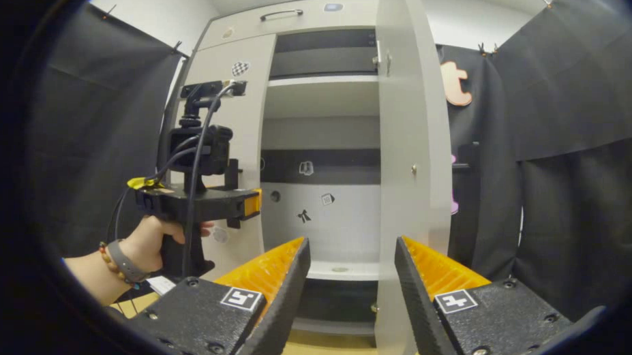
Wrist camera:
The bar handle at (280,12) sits 0.401 meters from the camera.
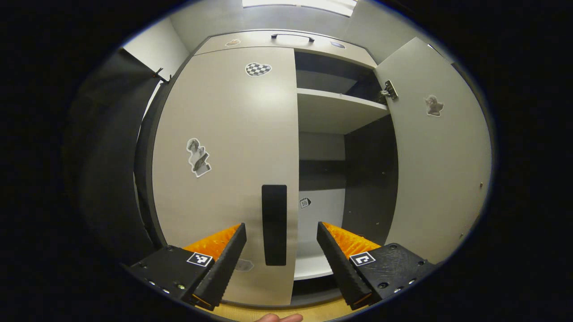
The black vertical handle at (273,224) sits 0.157 meters from the camera.
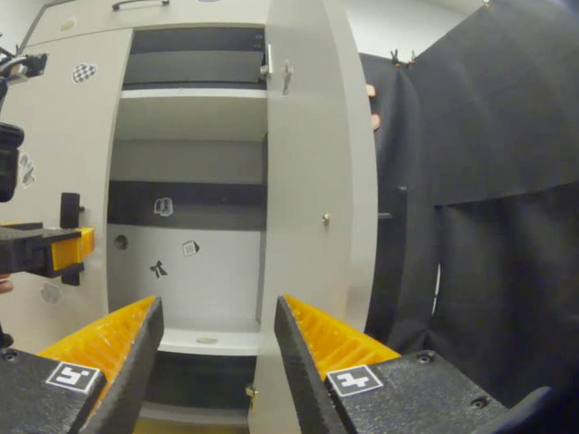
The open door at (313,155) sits 0.207 meters from the camera.
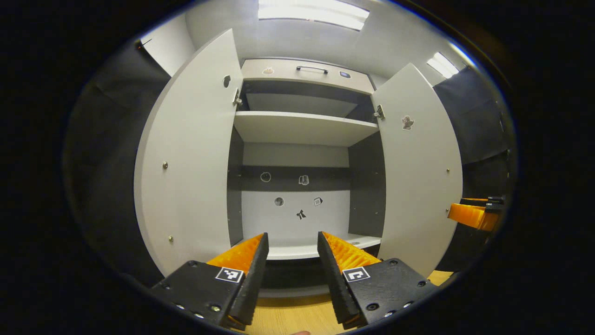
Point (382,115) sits 0.365 meters from the camera.
